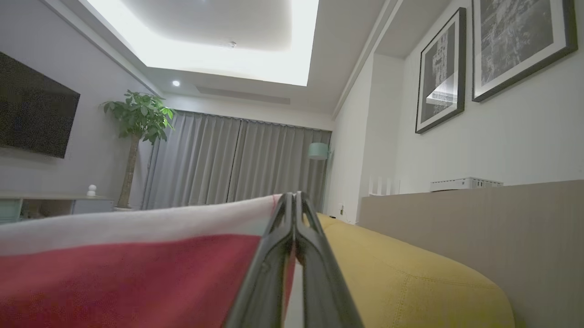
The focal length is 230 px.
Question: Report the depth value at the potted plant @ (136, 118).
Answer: 2.96 m

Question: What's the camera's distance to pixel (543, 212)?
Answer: 0.48 m

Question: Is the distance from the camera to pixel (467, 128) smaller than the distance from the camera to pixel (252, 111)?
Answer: yes

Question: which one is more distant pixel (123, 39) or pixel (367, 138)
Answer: pixel (123, 39)

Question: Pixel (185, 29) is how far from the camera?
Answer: 2.52 m

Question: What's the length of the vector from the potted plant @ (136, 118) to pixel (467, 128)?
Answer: 3.54 m

